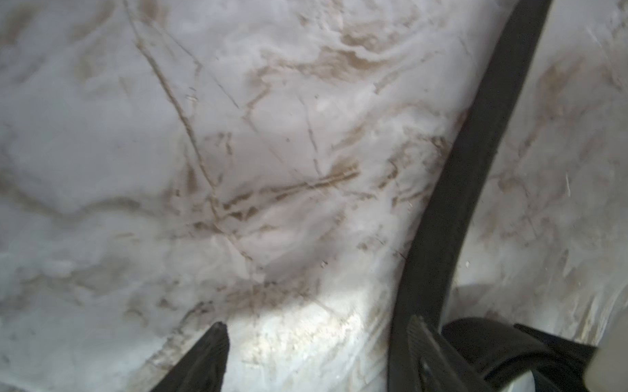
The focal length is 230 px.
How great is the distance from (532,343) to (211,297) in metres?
0.182

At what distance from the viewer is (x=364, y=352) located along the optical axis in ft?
0.451

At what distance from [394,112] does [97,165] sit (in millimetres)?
158

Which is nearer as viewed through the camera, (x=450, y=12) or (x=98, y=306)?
(x=98, y=306)

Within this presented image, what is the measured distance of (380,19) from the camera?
0.144m

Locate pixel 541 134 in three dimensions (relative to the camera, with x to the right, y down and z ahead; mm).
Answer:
(175, -44, 181)

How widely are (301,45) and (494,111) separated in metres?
0.123

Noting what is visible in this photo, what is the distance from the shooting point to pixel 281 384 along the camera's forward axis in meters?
0.124

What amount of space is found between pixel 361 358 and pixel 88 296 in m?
0.144

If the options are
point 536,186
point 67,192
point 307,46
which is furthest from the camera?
point 536,186

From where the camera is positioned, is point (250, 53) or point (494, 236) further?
point (494, 236)

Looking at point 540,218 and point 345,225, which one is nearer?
point 345,225

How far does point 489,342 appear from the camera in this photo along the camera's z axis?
0.435 ft

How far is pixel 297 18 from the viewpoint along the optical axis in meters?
0.130

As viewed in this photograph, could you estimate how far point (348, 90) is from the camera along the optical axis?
13.7 centimetres

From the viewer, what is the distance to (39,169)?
0.098 m

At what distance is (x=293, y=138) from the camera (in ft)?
0.420

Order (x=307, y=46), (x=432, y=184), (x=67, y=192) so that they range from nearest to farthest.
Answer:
(x=67, y=192)
(x=307, y=46)
(x=432, y=184)

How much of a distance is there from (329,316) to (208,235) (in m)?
0.080

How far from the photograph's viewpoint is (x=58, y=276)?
0.098 m

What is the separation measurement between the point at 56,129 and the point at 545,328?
328 mm

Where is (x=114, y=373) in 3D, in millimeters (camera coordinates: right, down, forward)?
(-93, 77, 103)

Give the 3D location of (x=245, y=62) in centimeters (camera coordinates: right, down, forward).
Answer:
(-3.6, -6.5, 12.2)
